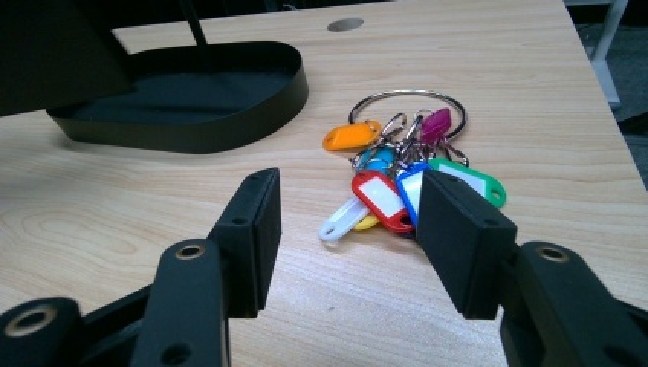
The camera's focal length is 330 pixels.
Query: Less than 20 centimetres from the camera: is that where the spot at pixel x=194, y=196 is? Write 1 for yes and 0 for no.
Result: 0
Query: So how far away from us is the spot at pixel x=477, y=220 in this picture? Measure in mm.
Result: About 75 millimetres from the camera.
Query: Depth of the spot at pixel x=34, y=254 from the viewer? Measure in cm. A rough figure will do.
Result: That's 23 centimetres.
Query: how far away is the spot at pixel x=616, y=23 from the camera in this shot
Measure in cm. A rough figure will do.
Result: That's 130 centimetres.
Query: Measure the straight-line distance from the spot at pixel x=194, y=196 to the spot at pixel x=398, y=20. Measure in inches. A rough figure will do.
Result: The distance is about 13 inches.
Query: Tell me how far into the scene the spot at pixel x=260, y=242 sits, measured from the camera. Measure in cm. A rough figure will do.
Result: Around 8 centimetres.
